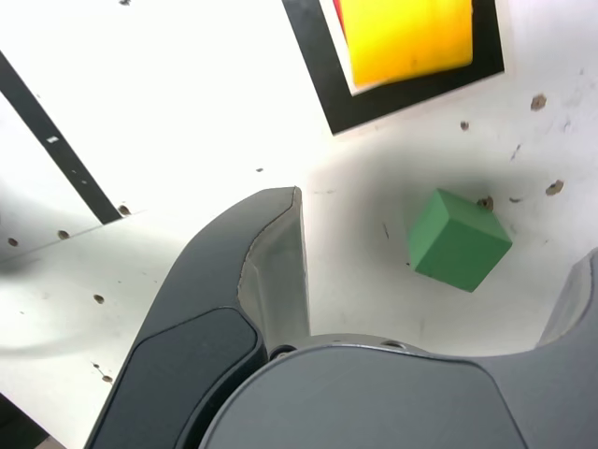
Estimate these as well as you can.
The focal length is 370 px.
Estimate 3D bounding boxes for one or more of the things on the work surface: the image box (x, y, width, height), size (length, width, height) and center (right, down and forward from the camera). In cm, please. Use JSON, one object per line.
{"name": "green cube", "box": [408, 190, 104, 102], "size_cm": [4.1, 4.1, 4.0], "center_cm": [9.4, 0.6, 22.4]}

